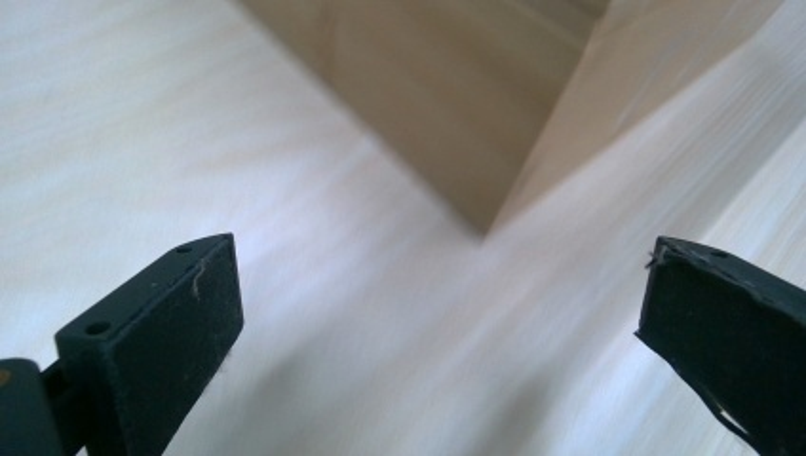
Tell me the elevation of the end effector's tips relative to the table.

0.7 inches

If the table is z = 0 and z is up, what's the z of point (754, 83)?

0.0 inches

